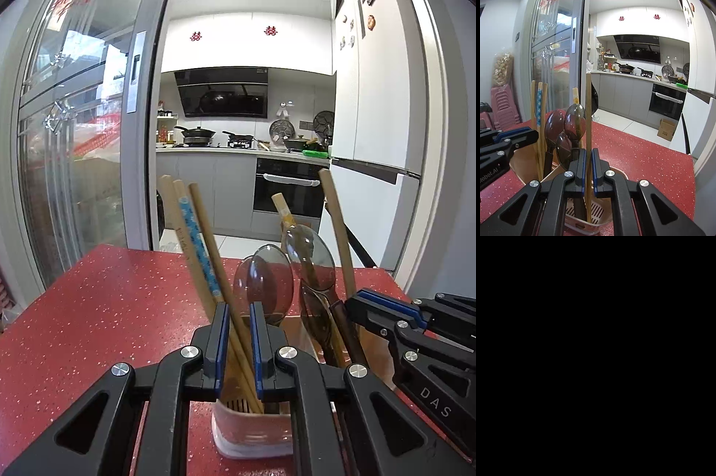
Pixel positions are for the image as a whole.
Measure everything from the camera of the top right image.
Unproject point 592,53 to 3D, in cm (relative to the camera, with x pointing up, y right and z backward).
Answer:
(146.0, -9.7, -220.0)

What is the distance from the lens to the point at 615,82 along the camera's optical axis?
199.8 centimetres

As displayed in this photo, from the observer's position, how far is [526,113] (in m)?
1.08

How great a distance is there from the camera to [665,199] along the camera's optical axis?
0.156ft

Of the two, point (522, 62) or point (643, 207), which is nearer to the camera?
point (643, 207)

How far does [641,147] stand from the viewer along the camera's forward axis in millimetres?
385

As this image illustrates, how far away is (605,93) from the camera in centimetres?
221.5

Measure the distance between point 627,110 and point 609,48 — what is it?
4.985 ft

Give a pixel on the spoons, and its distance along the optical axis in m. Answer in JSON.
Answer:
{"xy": [575, 121], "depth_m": 0.133}

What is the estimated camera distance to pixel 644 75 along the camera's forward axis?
1.82 metres

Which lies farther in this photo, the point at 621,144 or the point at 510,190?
the point at 621,144

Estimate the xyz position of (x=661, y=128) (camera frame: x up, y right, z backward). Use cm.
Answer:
(-14.0, 95.1, -148.4)

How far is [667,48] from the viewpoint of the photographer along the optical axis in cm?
153.3

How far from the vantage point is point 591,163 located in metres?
0.11

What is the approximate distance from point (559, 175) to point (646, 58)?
2.42 m

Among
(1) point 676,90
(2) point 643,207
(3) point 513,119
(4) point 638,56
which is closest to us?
(2) point 643,207

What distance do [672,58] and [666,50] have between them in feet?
0.61

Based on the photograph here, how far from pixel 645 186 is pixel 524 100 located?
50.79 inches

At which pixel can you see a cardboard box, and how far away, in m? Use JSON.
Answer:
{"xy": [667, 129], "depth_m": 1.421}
